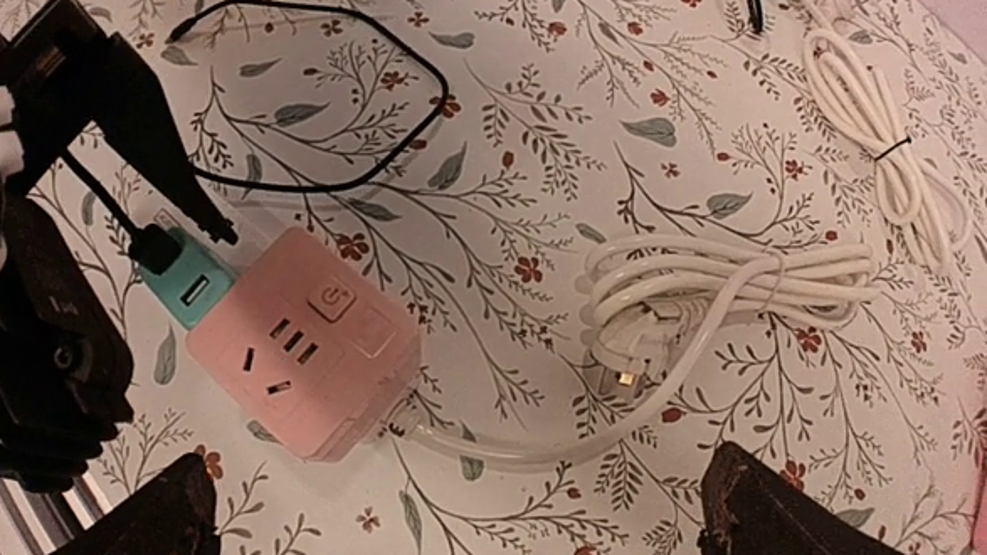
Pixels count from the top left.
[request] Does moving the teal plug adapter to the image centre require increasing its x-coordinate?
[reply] Yes
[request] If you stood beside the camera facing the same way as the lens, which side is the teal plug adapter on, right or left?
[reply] Left
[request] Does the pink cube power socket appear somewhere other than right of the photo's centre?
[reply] Yes
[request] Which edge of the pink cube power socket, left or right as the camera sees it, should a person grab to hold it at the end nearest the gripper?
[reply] Right
